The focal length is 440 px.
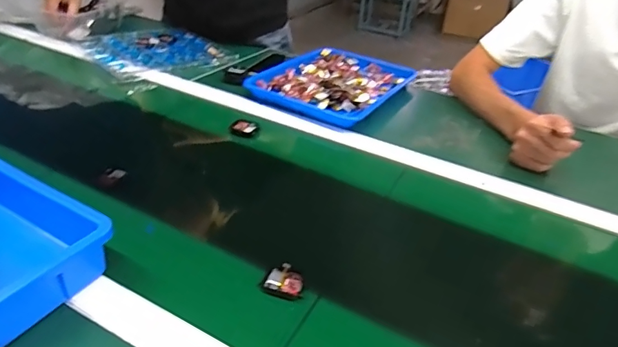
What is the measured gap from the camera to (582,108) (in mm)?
829

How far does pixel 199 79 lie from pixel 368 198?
61.8 centimetres

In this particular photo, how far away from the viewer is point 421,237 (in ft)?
4.036

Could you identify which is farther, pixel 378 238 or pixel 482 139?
pixel 378 238

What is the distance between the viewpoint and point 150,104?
52.16 inches

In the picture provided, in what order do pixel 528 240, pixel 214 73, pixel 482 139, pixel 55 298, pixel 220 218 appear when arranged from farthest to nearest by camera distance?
1. pixel 220 218
2. pixel 528 240
3. pixel 214 73
4. pixel 482 139
5. pixel 55 298

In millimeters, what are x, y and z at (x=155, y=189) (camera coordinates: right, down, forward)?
(-473, 51, 1357)

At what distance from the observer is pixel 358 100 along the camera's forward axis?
810mm

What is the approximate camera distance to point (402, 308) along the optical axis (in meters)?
1.237

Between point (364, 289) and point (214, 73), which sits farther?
point (364, 289)

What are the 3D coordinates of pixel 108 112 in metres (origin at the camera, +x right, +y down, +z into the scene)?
(-0.614, -0.186, 1.343)

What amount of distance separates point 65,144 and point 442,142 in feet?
3.803

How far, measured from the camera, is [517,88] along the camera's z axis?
1839mm

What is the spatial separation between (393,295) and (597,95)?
713 millimetres

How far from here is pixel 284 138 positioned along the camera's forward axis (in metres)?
1.216

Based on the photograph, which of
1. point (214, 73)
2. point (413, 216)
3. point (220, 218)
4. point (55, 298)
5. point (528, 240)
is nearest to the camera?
point (55, 298)

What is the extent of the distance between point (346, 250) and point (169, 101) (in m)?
0.701

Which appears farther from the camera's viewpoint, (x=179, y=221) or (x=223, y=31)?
(x=179, y=221)

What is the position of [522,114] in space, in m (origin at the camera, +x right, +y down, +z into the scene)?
(0.352, -0.097, 0.724)

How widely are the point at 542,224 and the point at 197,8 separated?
90.2 centimetres

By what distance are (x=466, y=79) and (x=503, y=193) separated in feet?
1.082

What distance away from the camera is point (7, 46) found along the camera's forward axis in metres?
1.028

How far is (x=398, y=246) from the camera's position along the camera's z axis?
1.257 metres
